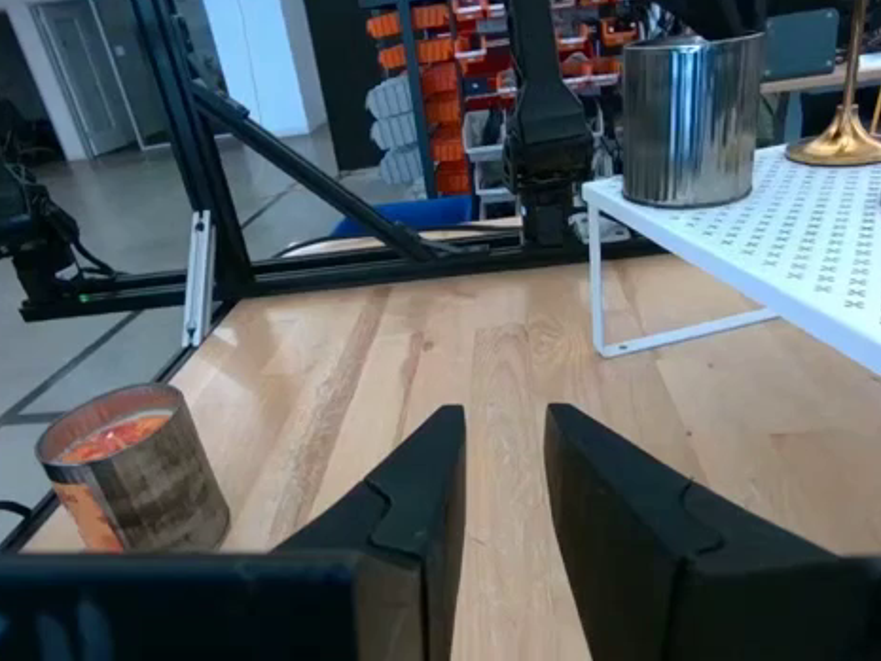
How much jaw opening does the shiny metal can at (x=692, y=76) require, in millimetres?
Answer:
Looks like 72 mm.
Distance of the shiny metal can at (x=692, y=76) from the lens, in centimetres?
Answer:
Maybe 32.7 cm.
